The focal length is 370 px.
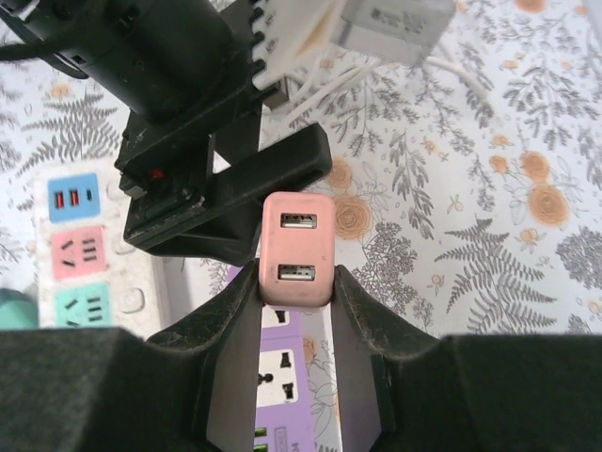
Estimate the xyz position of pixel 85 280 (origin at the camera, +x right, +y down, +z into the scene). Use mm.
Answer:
(-149, 38, 251)

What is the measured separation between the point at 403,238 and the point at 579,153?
0.22 m

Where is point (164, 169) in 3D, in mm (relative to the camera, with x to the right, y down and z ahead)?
(-65, -26, 173)

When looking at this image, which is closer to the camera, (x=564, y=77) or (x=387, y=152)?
(x=387, y=152)

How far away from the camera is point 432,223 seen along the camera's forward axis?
32.9cm

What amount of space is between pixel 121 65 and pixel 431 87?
32.3 centimetres

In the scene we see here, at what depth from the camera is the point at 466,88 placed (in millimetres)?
381

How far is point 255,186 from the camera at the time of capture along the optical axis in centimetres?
14.6

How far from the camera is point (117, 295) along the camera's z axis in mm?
251

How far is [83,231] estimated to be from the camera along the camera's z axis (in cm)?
26.1

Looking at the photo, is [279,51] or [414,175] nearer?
[279,51]

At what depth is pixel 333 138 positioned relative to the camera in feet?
1.13

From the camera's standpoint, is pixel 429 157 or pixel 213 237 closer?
pixel 213 237

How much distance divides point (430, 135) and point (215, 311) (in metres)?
0.32

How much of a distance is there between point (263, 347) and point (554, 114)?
0.43 m

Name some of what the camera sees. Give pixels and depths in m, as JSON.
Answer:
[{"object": "purple power strip", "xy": [280, 370], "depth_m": 0.248}, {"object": "pink plug", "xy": [296, 247], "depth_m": 0.126}, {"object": "grey box", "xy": [395, 23], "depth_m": 0.134}]

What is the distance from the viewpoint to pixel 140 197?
0.17m

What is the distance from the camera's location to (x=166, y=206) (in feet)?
0.53
